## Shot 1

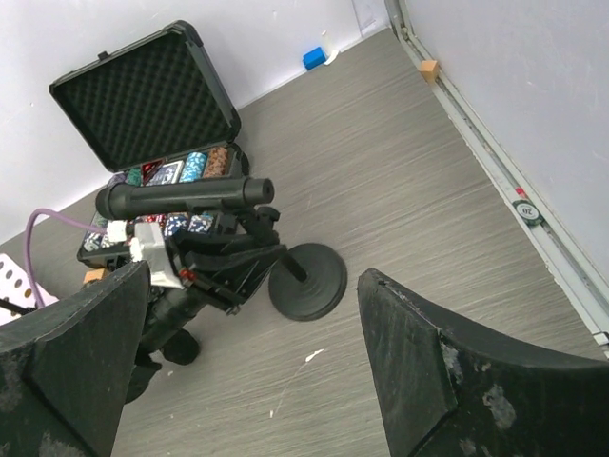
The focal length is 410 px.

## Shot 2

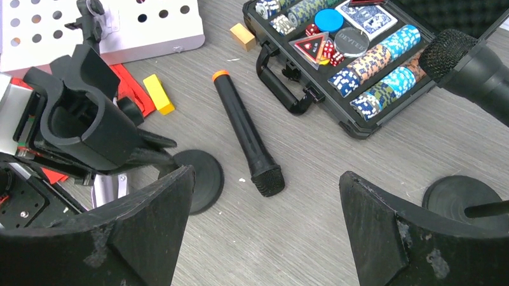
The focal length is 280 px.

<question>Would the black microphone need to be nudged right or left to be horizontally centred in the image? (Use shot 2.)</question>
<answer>left</answer>
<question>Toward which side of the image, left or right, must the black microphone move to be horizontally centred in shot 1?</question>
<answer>right</answer>
